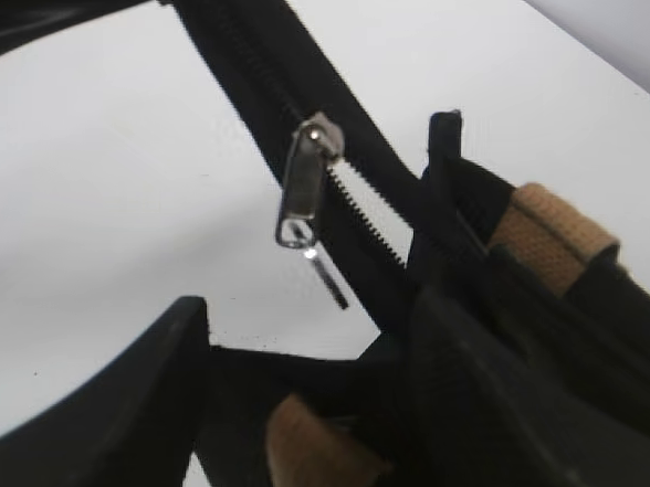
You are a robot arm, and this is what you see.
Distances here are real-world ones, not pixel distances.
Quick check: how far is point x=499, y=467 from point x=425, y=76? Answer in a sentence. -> The estimated distance from point x=425, y=76 to point x=499, y=467 is 14.9 in.
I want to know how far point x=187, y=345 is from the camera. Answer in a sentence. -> Point x=187, y=345 sits 4.0 in from the camera.
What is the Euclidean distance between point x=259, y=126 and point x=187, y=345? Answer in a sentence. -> The segment joining point x=259, y=126 and point x=187, y=345 has a length of 2.4 in.
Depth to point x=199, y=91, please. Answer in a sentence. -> Point x=199, y=91 appears at a camera distance of 16.9 in.
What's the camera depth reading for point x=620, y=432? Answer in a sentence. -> From the look of it, point x=620, y=432 is 2.8 in from the camera.
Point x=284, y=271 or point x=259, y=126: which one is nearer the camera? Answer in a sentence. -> Of point x=284, y=271 and point x=259, y=126, nearest the camera position is point x=259, y=126.
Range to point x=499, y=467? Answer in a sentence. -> Looking through the camera, point x=499, y=467 is about 3.0 in away.
